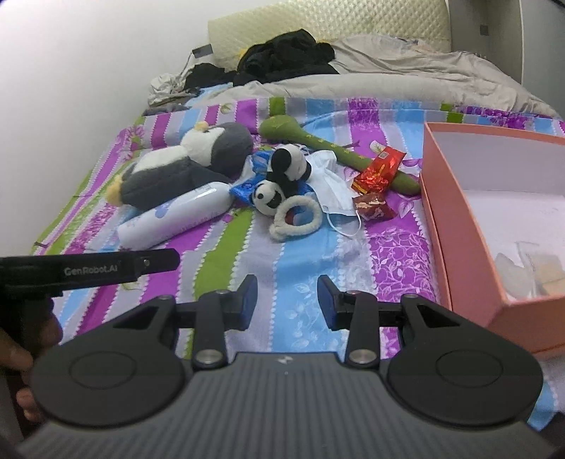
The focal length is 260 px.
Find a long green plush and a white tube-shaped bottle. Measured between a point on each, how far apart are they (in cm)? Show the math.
Long green plush: pixel (318, 141), depth ≈ 52.9 cm
White tube-shaped bottle: pixel (173, 219), depth ≈ 40.3 cm
Difference across the image ≈ 29.8 cm
Depth difference = 52.9 - 40.3 = 12.6 cm
Distance = sqrt(difference across the image^2 + depth difference^2) = sqrt(29.8^2 + 12.6^2) = 32.4 cm
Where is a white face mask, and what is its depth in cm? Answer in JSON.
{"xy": [332, 184], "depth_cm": 41.5}
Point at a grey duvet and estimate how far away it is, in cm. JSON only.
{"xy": [406, 81], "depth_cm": 60.5}
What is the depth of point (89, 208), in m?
0.590
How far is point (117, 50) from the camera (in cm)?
118.2
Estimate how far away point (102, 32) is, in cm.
100.6
